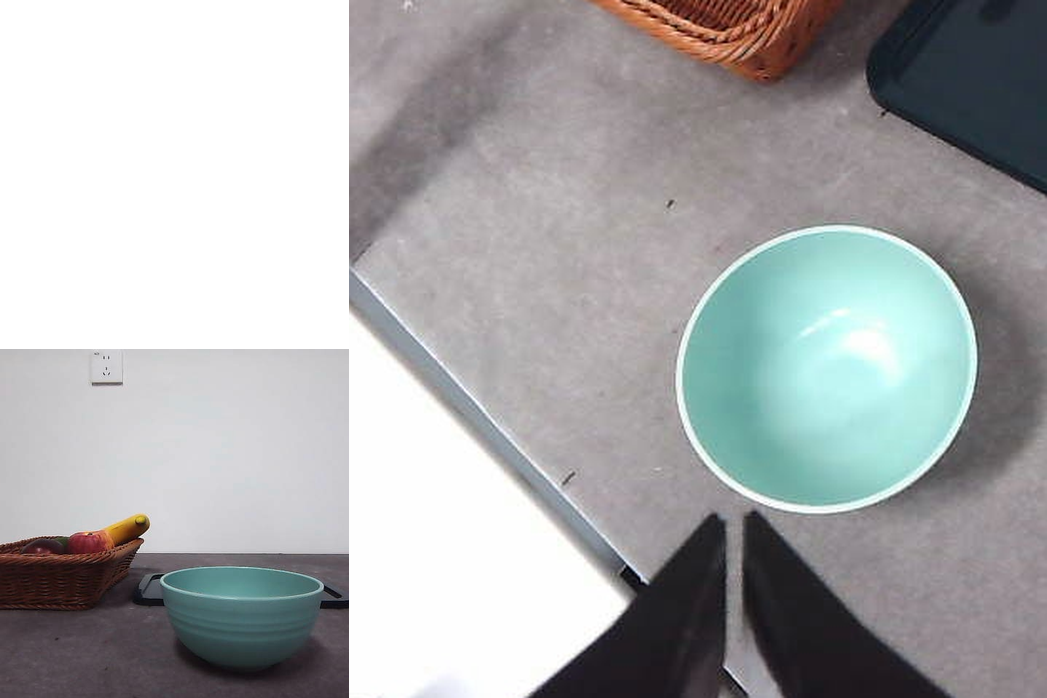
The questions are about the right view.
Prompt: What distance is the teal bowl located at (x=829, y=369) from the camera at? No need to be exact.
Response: 35 centimeters

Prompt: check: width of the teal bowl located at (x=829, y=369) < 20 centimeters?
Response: yep

